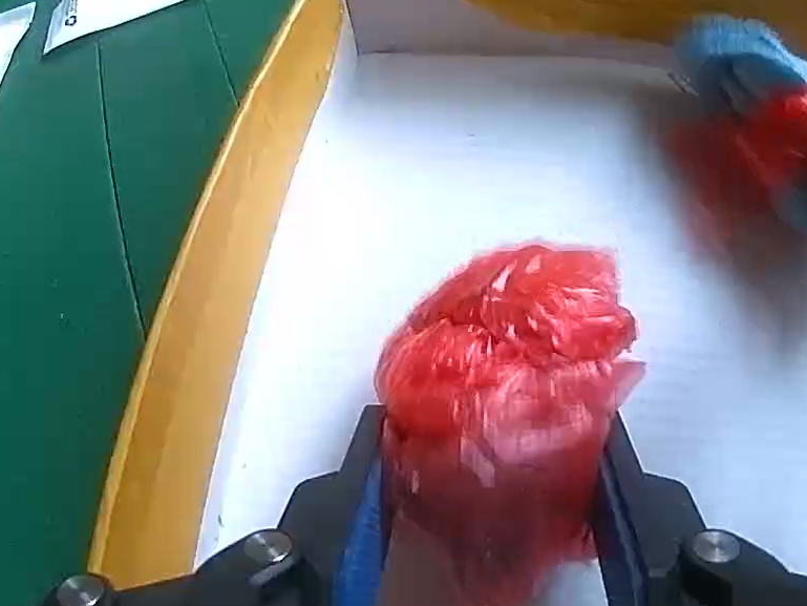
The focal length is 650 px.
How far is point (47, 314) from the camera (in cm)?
15.7
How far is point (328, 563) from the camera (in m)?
0.07
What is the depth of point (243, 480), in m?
0.13
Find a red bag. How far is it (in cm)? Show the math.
Pixel: (513, 376)
Opposite edges: (375, 383), (601, 454)
Apparent span = sqrt((601 - 375)^2 + (454 - 383)^2) = 237 px
True span ≈ 3.9 cm
Depth = focal length * true span / apparent span = 650 * 3.9 / 237 = 10.7 cm
